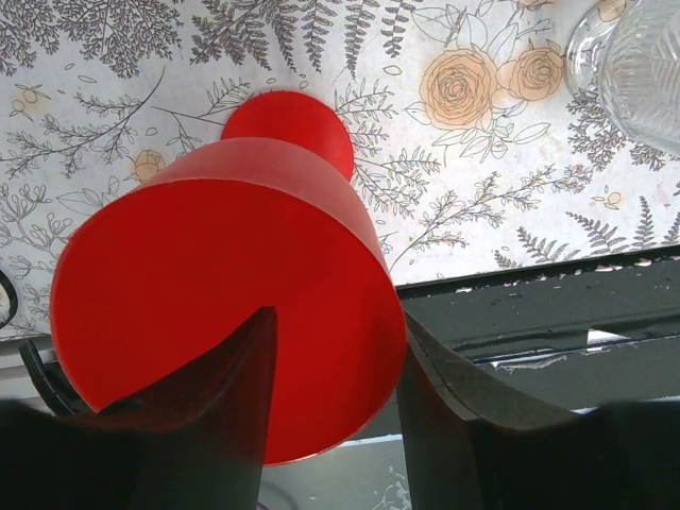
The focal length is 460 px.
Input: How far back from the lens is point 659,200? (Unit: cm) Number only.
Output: 26.7
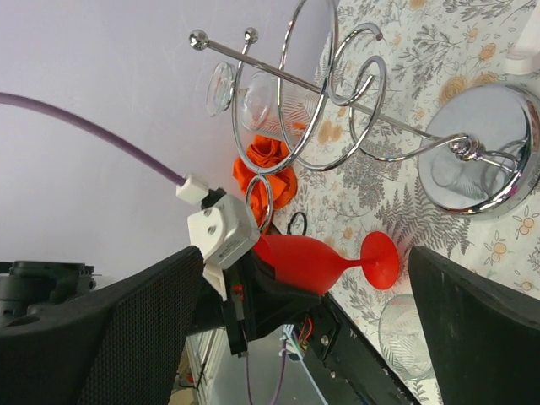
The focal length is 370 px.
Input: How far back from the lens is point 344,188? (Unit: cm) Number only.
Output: 58.5
